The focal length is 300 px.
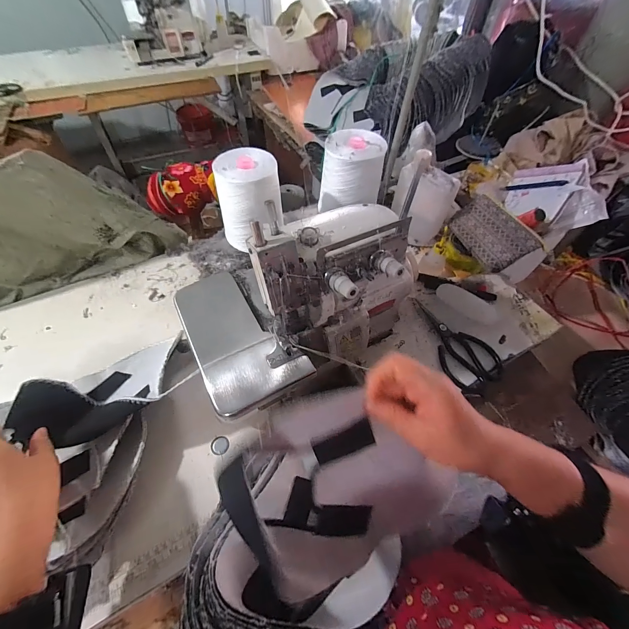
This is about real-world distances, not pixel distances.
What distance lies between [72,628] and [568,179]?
97.1 centimetres

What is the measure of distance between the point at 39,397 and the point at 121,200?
1.286 feet

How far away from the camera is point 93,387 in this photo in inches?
17.75

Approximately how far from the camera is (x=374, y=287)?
16.52 inches

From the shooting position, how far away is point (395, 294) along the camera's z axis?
465mm

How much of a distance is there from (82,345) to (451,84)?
3.377 ft

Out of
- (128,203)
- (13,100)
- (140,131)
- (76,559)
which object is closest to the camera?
(76,559)

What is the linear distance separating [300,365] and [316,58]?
1.653m

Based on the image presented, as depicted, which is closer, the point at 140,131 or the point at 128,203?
the point at 128,203

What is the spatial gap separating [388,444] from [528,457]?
119 millimetres

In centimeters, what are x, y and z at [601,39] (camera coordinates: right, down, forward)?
(71.3, -68.4, 73.9)

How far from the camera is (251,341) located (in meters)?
0.403

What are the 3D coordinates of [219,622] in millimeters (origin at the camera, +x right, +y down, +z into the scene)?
(-87, 282, 273)

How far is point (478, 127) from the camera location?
83.5 centimetres

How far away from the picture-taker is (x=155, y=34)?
1.220 m

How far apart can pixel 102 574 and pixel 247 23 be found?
204.3 centimetres

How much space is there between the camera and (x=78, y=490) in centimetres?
35.9

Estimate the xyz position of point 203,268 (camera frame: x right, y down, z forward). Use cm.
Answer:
(-22.5, -9.4, 60.2)

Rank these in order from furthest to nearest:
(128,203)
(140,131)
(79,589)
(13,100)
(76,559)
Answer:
(140,131) > (13,100) > (128,203) > (76,559) > (79,589)

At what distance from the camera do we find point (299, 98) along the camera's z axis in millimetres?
1382

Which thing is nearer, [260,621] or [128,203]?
[260,621]

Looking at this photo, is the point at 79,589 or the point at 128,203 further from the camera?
the point at 128,203

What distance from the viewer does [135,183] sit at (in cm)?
181.2
